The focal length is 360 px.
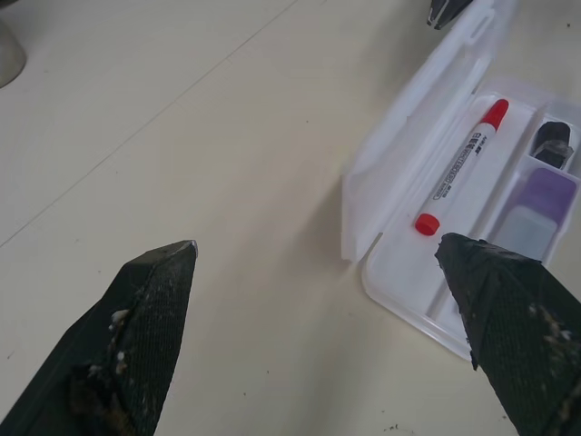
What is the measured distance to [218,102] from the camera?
0.927 ft

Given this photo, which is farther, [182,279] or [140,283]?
[182,279]

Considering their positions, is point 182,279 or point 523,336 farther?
point 182,279

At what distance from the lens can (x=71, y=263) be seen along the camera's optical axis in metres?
0.228

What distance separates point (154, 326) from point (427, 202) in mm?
196

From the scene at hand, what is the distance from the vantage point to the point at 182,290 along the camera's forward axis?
92mm

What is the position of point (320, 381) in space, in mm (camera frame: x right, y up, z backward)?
(17, -86, -191)

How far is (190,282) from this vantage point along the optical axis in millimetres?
100

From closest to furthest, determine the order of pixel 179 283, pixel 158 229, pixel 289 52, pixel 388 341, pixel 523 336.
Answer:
pixel 523 336 < pixel 179 283 < pixel 388 341 < pixel 158 229 < pixel 289 52

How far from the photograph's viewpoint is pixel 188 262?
0.320ft

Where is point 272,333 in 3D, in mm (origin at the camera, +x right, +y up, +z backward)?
(-9, -64, -202)

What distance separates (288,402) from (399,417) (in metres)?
0.058

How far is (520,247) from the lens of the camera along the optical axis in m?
0.209

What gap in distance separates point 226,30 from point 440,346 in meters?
0.306

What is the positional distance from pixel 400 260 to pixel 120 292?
17.4 centimetres

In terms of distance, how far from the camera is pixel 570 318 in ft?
0.200

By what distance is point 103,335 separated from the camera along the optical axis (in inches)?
2.38

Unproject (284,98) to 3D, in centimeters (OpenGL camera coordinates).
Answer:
(-0.3, 9.6, -28.1)

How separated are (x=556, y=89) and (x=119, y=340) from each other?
0.334 meters

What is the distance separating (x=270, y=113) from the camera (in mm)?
275

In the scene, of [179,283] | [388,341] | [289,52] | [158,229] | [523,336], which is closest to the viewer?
[523,336]

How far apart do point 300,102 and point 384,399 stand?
0.211m

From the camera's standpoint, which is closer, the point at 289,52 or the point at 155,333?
the point at 155,333
